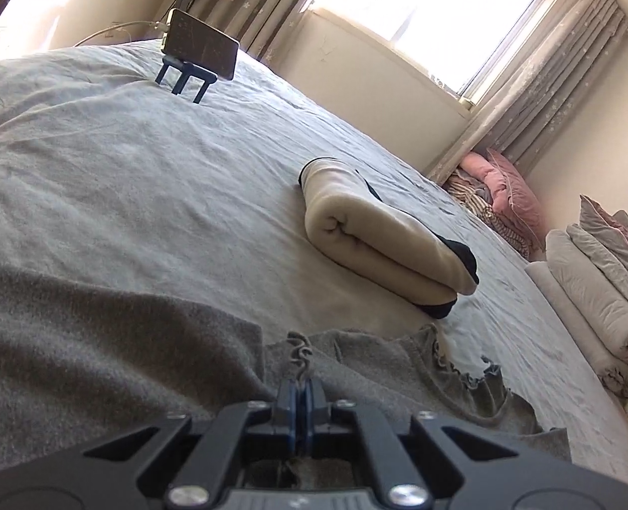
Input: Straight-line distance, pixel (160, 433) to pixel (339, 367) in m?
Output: Somewhere around 0.141 metres.
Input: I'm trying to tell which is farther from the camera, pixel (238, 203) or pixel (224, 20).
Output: Farther: pixel (224, 20)
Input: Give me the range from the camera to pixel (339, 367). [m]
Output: That's 0.204 metres.
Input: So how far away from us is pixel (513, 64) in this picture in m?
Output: It's about 2.043 metres away.
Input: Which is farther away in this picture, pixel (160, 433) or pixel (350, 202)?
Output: Pixel (350, 202).
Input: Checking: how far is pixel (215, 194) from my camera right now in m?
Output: Depth: 0.298 metres.
